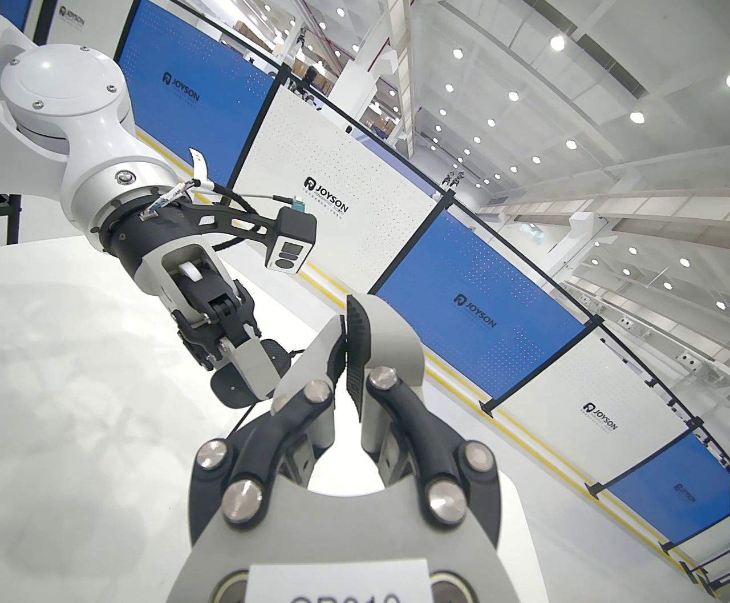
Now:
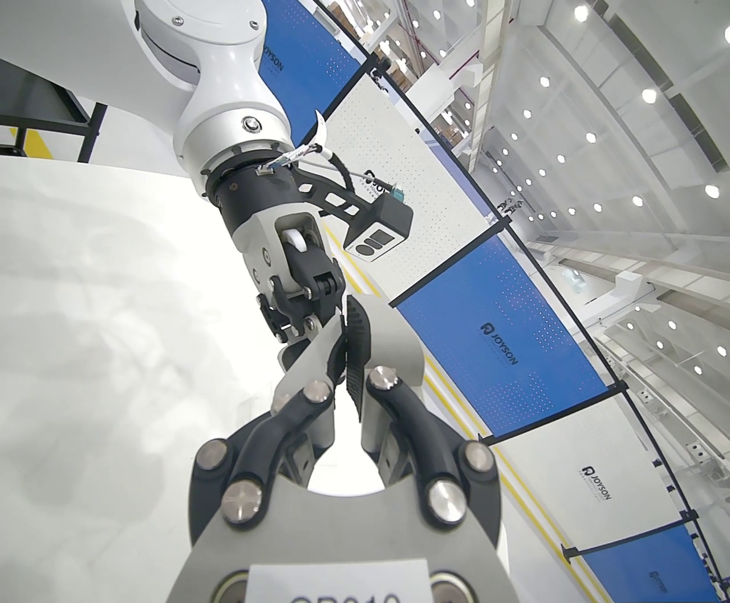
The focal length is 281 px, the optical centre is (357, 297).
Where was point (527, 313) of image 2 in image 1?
[493, 276]
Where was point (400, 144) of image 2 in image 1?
[333, 145]
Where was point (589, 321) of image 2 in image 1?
[556, 267]
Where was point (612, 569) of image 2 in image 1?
[639, 493]
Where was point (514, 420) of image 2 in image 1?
[508, 378]
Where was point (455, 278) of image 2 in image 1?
[419, 261]
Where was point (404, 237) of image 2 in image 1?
[311, 244]
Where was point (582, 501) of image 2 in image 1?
[591, 436]
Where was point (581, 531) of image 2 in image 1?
[599, 465]
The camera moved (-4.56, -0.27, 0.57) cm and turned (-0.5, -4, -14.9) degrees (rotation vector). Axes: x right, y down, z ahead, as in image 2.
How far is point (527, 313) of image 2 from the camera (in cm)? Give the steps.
In image 1: (493, 276)
Lens distortion: small
Corrected for the turn = (493, 276) rotated by (0.5, 4, 14.9) degrees = (519, 312)
Shift in x = 519 − 527 = -8 px, too small to triangulate
Depth by eye ≈ 152.8 cm
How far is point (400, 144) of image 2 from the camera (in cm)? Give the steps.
In image 1: (333, 145)
Lens distortion: small
Corrected for the turn = (333, 145) rotated by (0.5, 4, 14.9) degrees = (393, 143)
Shift in x = 393 − 400 = -7 px, too small to triangulate
Depth by eye ≈ 158.0 cm
